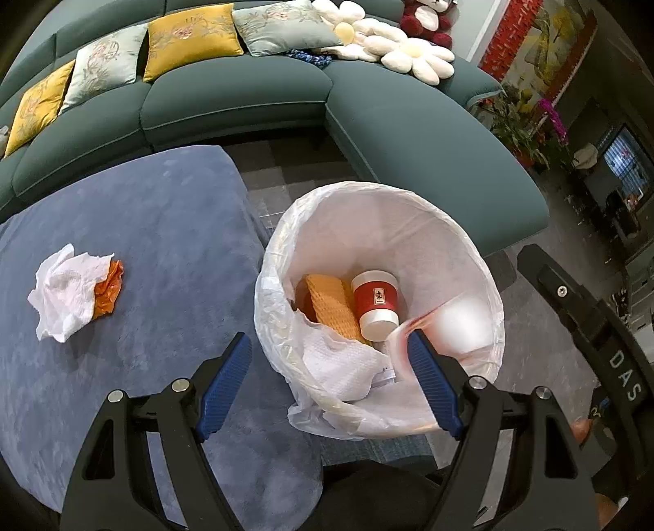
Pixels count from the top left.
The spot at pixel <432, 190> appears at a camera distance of 53.8 cm.
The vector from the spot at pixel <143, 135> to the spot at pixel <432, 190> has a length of 92.1 cm.
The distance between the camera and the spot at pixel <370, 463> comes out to 21.9 cm.
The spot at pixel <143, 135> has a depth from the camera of 60.2 cm.
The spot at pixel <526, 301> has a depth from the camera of 96.2 cm.
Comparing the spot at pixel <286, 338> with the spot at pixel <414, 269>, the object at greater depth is the spot at pixel <414, 269>.
